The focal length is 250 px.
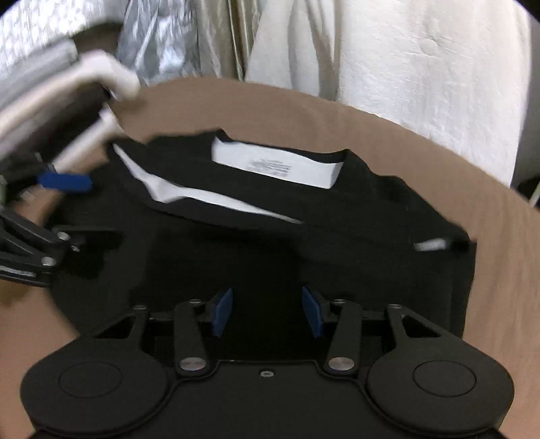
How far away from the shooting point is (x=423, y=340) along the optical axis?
0.062 metres

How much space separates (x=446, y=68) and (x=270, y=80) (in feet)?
1.812

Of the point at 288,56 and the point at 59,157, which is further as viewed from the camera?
the point at 288,56

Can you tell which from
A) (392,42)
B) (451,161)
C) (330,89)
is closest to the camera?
(451,161)

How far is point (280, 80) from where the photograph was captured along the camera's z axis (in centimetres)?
69.8

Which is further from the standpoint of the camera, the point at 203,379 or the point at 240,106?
the point at 240,106

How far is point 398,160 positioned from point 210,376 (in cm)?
32.0

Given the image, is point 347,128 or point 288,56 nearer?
point 347,128

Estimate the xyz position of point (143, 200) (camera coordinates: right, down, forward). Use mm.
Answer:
(-112, -33, 210)

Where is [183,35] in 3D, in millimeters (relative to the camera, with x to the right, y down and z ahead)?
(-372, -892, 811)

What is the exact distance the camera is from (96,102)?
35.6cm

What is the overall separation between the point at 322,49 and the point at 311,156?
1.583 feet

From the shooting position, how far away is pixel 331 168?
0.261 meters

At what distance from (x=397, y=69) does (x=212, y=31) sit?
0.868m

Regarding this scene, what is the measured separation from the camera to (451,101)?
0.368m

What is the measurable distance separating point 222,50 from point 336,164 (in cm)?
104.2

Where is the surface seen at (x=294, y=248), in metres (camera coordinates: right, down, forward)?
(0.021, 0.009, 0.188)

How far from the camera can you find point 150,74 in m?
0.860

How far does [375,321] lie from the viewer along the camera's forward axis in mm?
86

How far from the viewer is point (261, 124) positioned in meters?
0.346

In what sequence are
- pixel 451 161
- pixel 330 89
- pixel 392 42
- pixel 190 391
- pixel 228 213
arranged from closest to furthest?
pixel 190 391 < pixel 228 213 < pixel 451 161 < pixel 392 42 < pixel 330 89

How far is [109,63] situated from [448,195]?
0.585m

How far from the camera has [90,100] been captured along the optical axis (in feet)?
1.128
